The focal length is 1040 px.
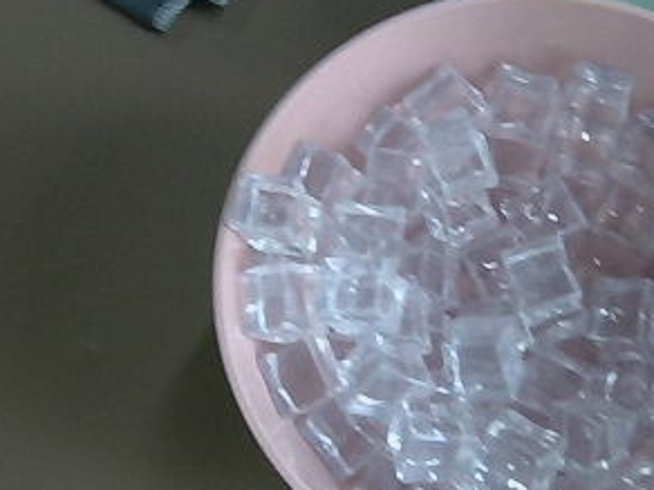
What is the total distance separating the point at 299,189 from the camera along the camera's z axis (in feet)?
1.206

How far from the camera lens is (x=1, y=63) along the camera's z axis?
0.492m

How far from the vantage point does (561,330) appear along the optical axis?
0.375 m

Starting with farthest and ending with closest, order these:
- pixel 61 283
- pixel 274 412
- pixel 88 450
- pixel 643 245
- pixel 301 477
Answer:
1. pixel 61 283
2. pixel 88 450
3. pixel 643 245
4. pixel 274 412
5. pixel 301 477

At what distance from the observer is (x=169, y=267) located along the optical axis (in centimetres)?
44.3

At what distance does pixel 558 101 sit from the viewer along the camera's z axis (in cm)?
37.9

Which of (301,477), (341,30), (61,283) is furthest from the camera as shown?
(341,30)

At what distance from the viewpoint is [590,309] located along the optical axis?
37.7 centimetres

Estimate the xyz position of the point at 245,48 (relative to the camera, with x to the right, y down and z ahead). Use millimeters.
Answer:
(-36, -89, 478)

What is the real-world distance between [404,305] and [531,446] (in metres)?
0.069

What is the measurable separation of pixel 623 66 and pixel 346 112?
10.1cm

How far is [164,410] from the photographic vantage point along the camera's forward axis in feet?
1.377

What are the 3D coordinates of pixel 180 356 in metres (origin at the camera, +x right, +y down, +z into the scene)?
(-0.060, 0.046, 0.427)

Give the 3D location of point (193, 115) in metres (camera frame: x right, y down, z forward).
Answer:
(-0.059, -0.057, 0.469)

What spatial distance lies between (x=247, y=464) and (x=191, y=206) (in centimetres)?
11.5

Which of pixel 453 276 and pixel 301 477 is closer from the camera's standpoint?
pixel 301 477

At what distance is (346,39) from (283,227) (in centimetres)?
14.2

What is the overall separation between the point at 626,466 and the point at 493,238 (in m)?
0.100

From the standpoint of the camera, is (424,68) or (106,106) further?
(106,106)

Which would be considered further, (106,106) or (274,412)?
(106,106)

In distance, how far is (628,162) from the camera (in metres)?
0.379

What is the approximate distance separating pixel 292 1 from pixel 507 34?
0.468 ft

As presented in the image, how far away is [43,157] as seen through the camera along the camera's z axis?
471 mm
